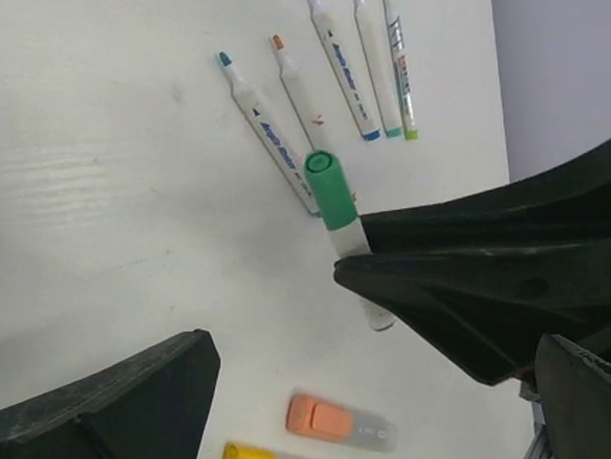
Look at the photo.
Which of the green cap at (326, 179) or the orange cap at (314, 418) sits with a smaller gap to the image's upper border? Answer: The green cap.
Suppose you list the objects from nearest to farthest relative to the camera. Is the orange cap at (314, 418) listed earlier than the green cap at (326, 179)? Answer: No.
